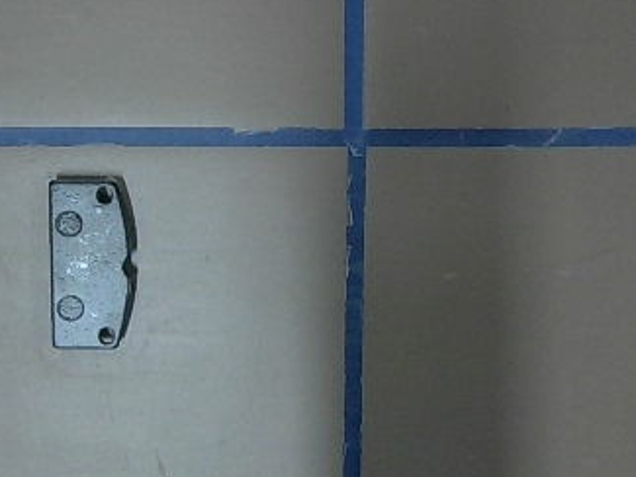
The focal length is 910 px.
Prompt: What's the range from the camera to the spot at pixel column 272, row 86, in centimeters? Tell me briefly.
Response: 46.8 cm.

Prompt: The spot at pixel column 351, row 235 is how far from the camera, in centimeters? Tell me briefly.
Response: Roughly 48.4 cm from the viewpoint.

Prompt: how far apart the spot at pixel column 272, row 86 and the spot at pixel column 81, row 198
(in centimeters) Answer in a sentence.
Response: That's roughly 11.5 cm.

